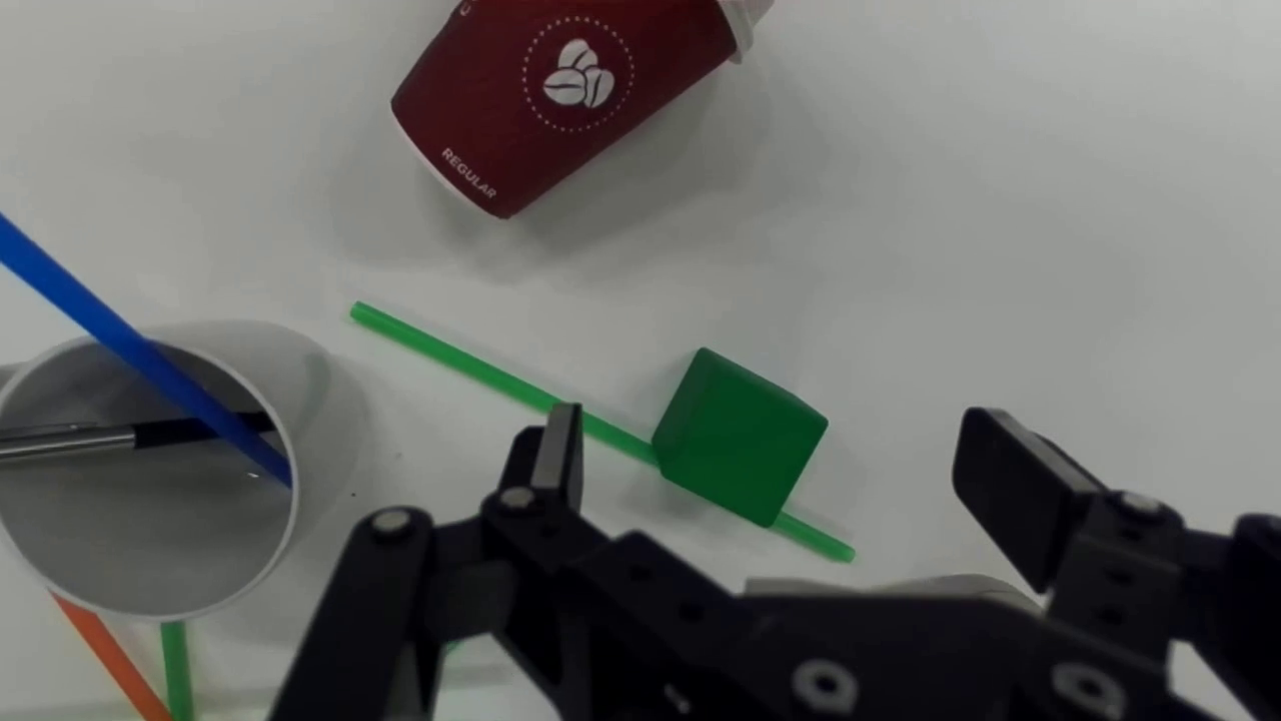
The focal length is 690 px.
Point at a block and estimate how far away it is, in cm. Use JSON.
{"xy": [744, 442], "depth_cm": 26.3}
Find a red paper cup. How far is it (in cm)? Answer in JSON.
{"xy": [570, 91], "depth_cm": 22.2}
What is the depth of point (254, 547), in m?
0.250
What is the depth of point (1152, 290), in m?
0.313
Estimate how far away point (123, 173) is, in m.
0.281
